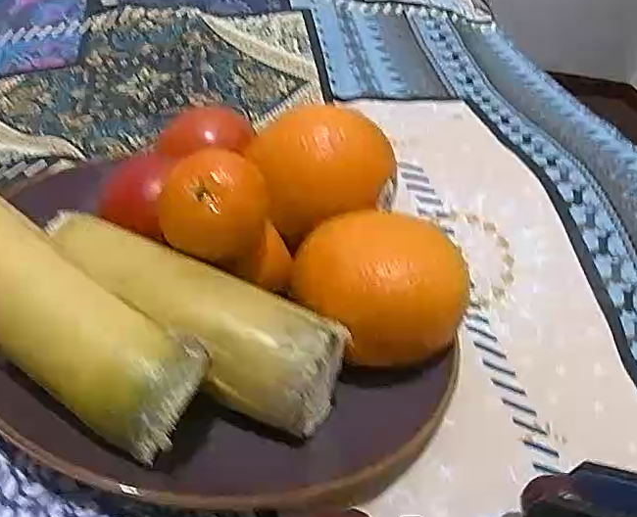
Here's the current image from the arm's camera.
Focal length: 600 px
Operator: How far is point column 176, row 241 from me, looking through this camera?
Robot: around 19.4 cm
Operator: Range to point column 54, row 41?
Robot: around 38.1 cm
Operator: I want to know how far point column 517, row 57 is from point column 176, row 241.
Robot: around 36.9 cm
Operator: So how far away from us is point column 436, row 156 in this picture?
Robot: around 33.0 cm
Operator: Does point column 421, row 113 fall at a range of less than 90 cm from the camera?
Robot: yes
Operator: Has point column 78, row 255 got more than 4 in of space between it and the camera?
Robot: yes
